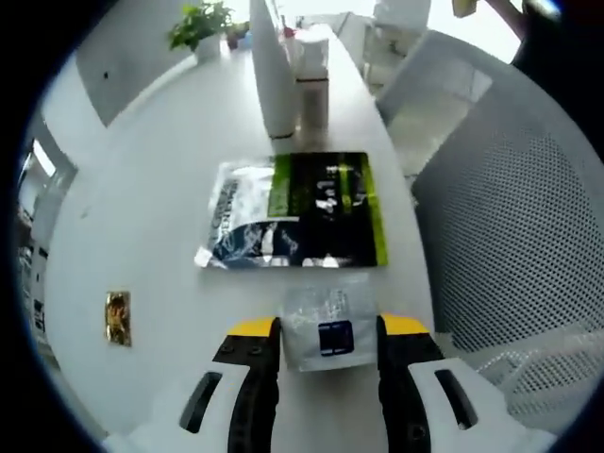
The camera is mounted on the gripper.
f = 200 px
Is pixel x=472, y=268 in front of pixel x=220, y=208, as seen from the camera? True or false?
True

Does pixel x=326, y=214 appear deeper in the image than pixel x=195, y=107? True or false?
False

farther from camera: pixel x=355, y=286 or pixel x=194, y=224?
Pixel x=194, y=224 is the farther one.

